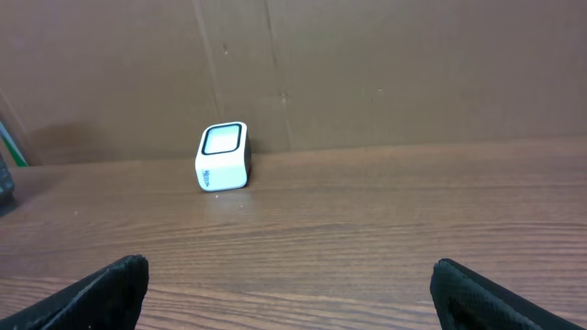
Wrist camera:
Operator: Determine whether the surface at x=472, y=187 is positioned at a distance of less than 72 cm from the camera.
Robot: Yes.
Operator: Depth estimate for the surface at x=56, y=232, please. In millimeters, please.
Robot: That's 494 mm.
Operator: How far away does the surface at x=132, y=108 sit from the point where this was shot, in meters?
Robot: 0.702 m from the camera.
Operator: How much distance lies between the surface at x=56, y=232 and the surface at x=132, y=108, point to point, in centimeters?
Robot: Looks like 32.3 cm.
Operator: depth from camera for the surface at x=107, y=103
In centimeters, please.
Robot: Close to 71.2 cm.
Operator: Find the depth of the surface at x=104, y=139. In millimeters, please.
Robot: The depth is 767 mm.
